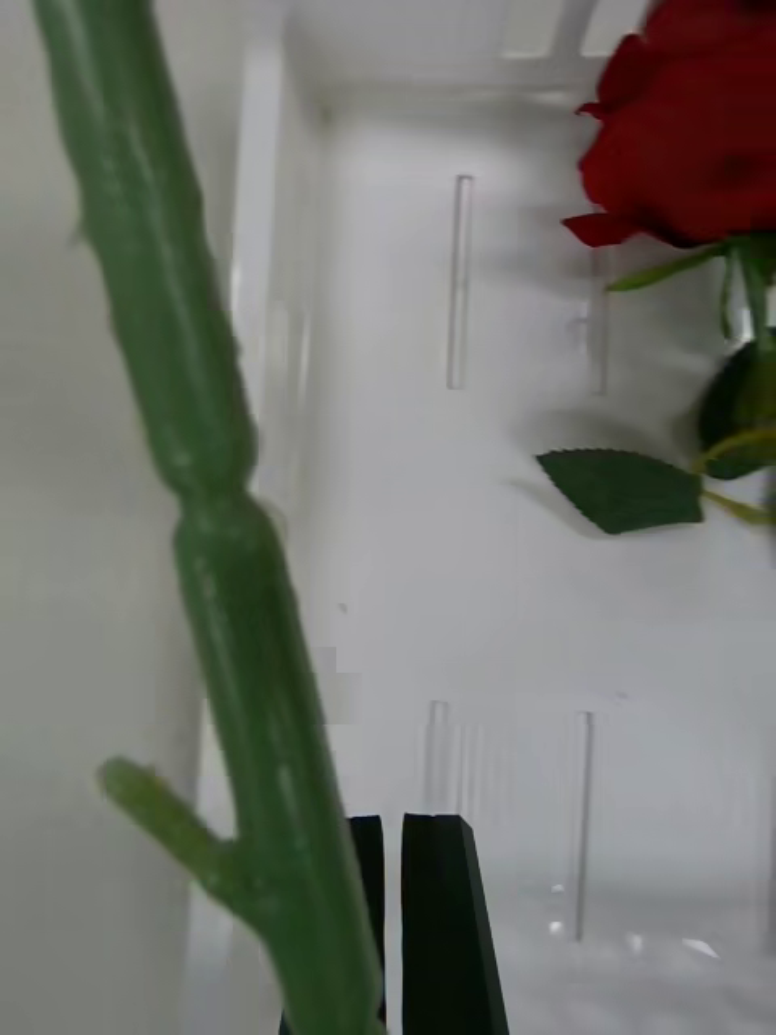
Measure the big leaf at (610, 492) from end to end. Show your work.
Real size ≈ 4.4 cm
Opposite edges: (561, 492), (700, 492)
Apparent size = 700 - 561 = 139 px
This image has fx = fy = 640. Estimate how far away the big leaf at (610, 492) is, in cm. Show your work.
Depth = focal length · real size / apparent size = 640 · 4.4 / 139 = 20.3 cm
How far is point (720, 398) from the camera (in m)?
0.202
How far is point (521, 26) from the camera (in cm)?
19.9
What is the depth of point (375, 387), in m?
0.219
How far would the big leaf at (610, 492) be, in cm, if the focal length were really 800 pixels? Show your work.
Depth = focal length · real size / apparent size = 800 · 4.4 / 139 = 25.3 cm
